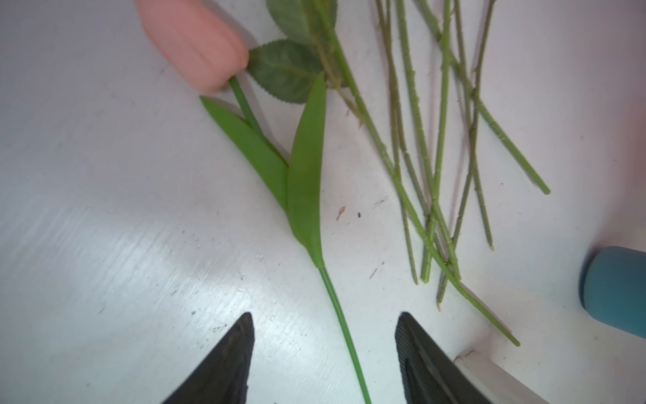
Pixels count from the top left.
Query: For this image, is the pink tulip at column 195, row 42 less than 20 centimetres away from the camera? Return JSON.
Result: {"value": true}
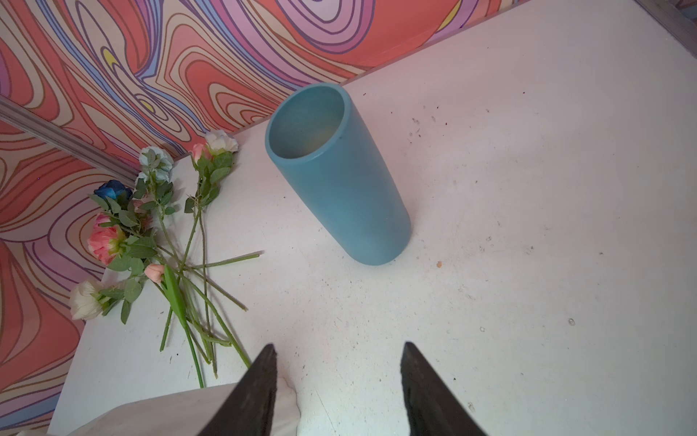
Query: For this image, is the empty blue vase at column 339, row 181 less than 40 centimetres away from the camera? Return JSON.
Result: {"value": true}
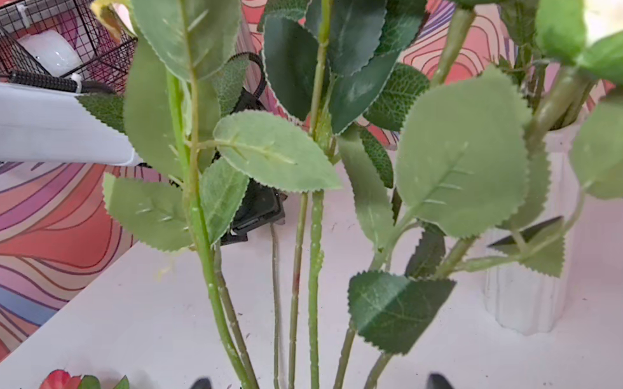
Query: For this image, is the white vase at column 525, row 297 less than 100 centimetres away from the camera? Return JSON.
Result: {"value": true}
